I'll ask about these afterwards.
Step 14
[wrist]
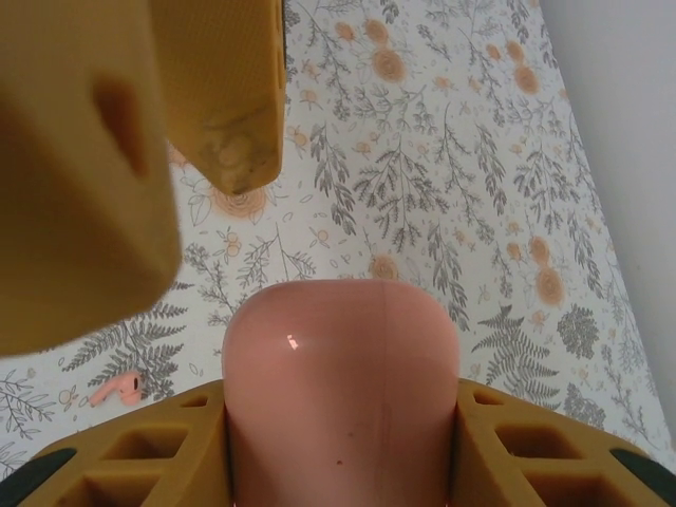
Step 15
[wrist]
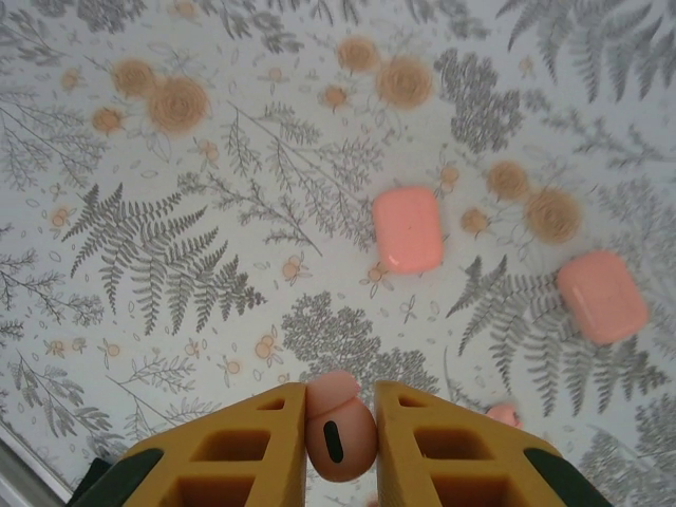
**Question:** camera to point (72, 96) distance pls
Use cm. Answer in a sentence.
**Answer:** The camera sees point (72, 96) at a depth of 32.0cm.

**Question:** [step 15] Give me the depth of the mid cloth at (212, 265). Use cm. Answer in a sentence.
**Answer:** As far as I can tell, the mid cloth at (212, 265) is 30.3cm from the camera.

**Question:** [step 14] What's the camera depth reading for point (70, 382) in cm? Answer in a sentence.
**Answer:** The distance between the lens and point (70, 382) is 26.3cm.

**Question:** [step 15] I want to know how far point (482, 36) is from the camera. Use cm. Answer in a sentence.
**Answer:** The distance between the camera and point (482, 36) comes out to 31.4cm.

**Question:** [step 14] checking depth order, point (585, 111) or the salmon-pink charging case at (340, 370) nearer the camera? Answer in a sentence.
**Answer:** Looking at point (585, 111) and the salmon-pink charging case at (340, 370), what sits nearer the lens is the salmon-pink charging case at (340, 370).

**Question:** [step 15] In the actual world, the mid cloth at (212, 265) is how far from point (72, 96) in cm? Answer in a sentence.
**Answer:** As the crow flies, the mid cloth at (212, 265) to point (72, 96) is 17.5cm.

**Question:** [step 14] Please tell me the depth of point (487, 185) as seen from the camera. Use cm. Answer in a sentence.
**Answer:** Point (487, 185) lies at roughly 44.9cm from the camera.

